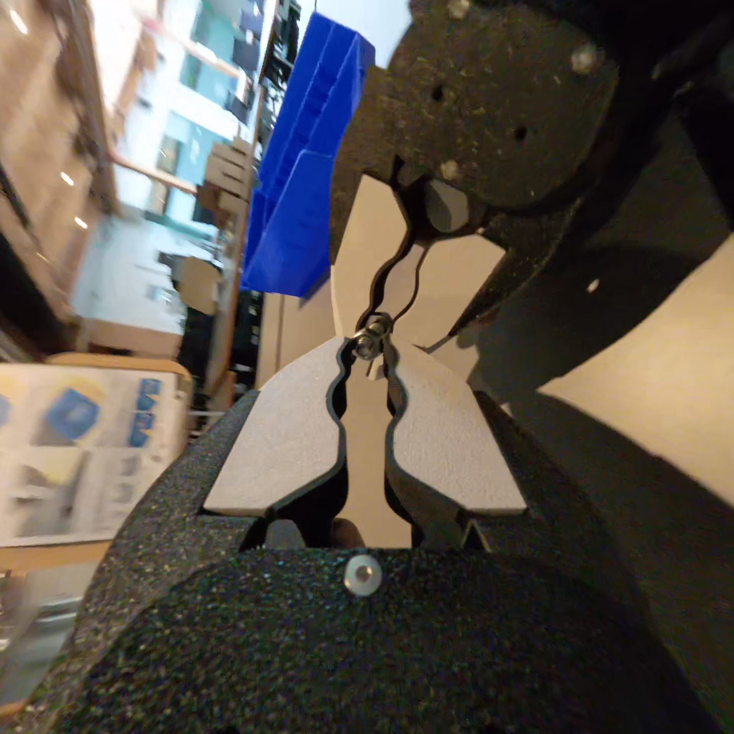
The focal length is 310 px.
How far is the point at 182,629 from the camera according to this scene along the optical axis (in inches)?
1.72

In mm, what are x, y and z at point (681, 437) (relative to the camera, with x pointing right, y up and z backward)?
(120, -27, -118)

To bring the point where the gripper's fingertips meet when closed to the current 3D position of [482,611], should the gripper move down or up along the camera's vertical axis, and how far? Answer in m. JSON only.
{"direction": "down", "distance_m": 0.046}

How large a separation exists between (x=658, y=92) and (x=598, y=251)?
0.072m

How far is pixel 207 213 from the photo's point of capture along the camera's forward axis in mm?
2686

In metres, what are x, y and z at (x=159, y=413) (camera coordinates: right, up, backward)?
(-0.384, -0.086, -0.571)

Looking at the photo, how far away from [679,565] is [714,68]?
0.640ft

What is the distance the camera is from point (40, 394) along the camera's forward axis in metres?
0.529

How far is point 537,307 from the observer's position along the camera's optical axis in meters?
0.176

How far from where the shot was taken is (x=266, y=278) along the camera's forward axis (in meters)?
0.476

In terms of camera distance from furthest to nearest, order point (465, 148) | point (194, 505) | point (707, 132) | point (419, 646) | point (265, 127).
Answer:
point (265, 127) → point (707, 132) → point (465, 148) → point (194, 505) → point (419, 646)

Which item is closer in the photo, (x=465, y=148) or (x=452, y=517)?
(x=452, y=517)

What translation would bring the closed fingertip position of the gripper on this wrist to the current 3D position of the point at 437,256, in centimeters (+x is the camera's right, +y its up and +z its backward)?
(2.9, 3.6, 1.7)

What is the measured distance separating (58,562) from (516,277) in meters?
0.719

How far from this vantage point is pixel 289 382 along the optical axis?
99 mm

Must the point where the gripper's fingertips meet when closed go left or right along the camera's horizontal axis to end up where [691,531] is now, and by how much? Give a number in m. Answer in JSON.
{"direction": "right", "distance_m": 0.118}

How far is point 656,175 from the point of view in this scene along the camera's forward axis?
138 millimetres

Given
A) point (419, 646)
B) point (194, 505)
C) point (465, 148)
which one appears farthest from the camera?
point (465, 148)

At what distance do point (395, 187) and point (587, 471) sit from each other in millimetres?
152

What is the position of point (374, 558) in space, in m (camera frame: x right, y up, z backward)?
(0.001, -0.033, -0.052)

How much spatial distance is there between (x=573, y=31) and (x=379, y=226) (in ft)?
0.251

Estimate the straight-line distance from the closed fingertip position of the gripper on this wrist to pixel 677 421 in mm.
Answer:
127

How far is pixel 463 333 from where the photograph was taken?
219 mm

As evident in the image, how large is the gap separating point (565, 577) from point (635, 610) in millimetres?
10

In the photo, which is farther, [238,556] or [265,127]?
[265,127]

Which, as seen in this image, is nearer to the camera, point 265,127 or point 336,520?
point 336,520

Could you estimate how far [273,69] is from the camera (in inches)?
137.17
